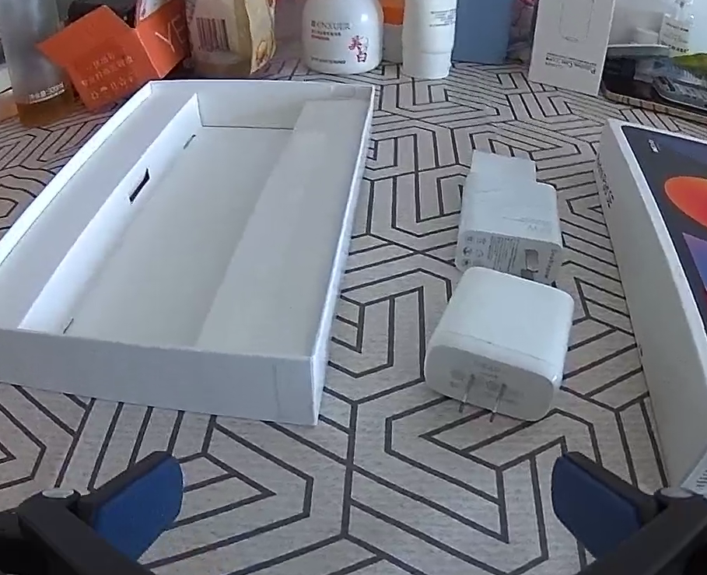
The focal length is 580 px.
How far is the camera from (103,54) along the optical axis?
42.8cm

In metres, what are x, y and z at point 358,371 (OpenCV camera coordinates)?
(0.002, 0.033, 0.226)

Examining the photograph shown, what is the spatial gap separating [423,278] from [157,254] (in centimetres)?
13.3

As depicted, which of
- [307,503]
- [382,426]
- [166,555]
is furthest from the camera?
[382,426]

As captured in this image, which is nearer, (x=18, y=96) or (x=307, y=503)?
(x=307, y=503)

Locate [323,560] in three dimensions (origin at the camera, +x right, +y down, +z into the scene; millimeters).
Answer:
(-10, 86, 168)

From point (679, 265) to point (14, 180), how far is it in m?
0.421

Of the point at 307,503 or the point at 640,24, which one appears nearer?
the point at 307,503

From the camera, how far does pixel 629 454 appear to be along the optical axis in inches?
8.22

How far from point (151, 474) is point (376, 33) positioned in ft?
1.549

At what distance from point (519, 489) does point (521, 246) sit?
0.396 ft

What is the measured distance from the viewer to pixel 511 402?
0.697ft

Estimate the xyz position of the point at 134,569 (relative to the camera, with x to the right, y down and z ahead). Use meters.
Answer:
(-0.031, 0.039, 0.070)

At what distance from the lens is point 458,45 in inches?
21.30

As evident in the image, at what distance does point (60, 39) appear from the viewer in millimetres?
415

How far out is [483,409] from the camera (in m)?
0.220

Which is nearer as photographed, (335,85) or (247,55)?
(335,85)

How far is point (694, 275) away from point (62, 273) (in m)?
0.289

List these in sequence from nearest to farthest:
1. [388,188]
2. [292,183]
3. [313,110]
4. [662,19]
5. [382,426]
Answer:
[382,426] < [292,183] < [388,188] < [313,110] < [662,19]

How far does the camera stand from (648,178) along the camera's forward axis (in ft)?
0.966

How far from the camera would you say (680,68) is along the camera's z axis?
53.5cm

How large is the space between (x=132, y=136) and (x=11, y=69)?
20.8cm

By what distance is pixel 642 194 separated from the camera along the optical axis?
277 millimetres
